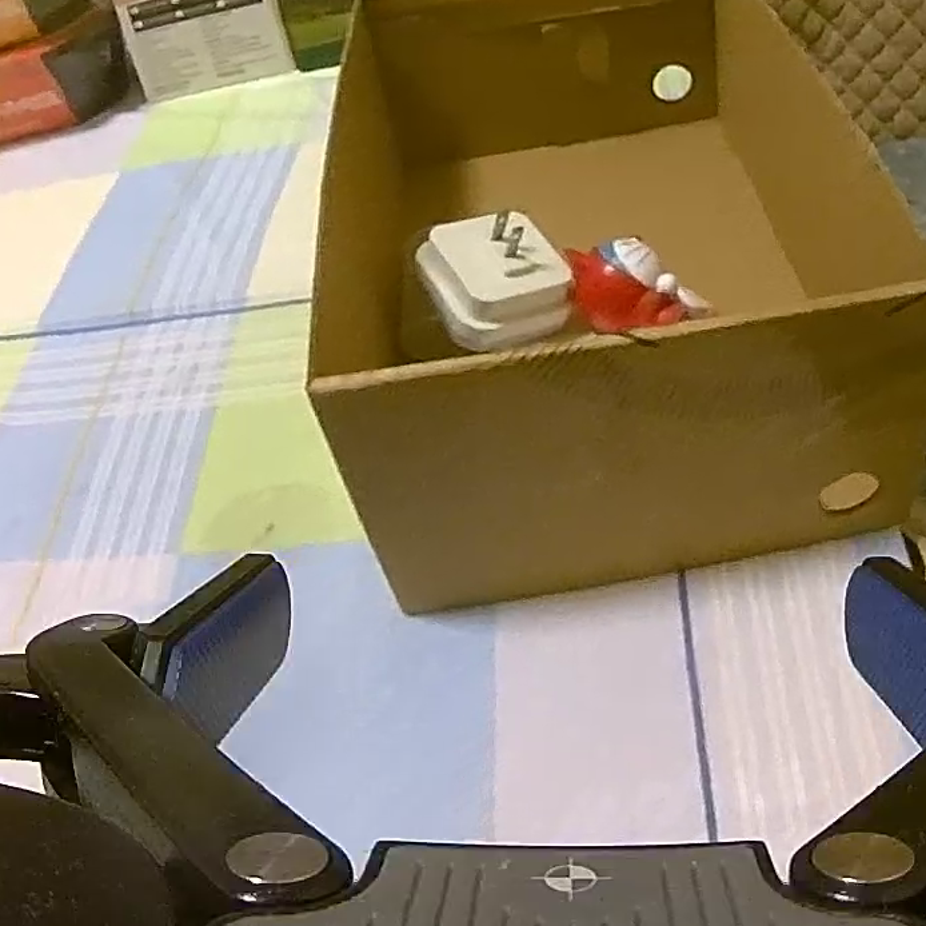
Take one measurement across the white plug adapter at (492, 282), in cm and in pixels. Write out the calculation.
Real size: about 6.9 cm
Endpoints: (428, 298), (568, 264)
Size in the image = sqrt((568 - 428)^2 + (298 - 264)^2) = 144 px
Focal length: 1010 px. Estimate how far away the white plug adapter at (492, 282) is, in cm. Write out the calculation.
Depth = focal length * real size / size in the image = 1010 * 6.9 / 144 = 48.4 cm
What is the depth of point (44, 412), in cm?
51.4
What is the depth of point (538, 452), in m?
0.34
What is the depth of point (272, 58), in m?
0.76
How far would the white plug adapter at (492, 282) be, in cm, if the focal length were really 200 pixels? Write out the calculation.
Depth = focal length * real size / size in the image = 200 * 6.9 / 144 = 9.6 cm
